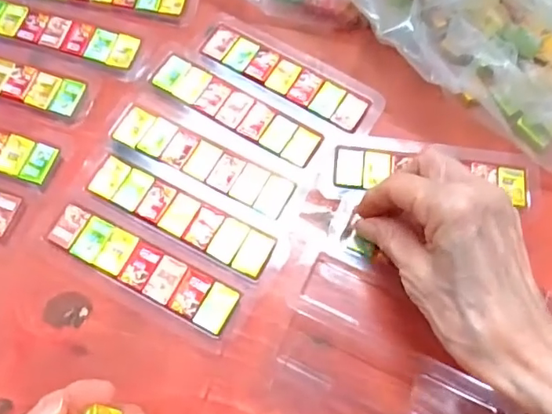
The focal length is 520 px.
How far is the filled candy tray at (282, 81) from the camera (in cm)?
35.6
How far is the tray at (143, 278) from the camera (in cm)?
30.5
